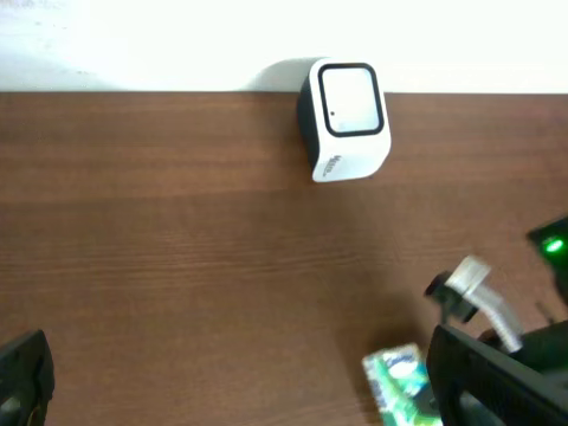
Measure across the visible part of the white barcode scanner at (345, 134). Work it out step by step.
True size ≈ 14.2 cm
Opposite edges: (331, 60), (354, 177)
Apparent size = √((354 - 331)² + (177 - 60)²) = 119 px
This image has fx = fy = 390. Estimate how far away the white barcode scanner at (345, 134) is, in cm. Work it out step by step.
Depth = focal length · true size / apparent size = 390 · 14.2 / 119 = 46.5 cm
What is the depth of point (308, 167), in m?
0.492
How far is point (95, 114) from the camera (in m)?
0.474
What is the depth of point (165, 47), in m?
0.447
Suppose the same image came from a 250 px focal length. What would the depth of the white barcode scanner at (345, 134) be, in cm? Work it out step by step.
Depth = focal length · true size / apparent size = 250 · 14.2 / 119 = 29.8 cm
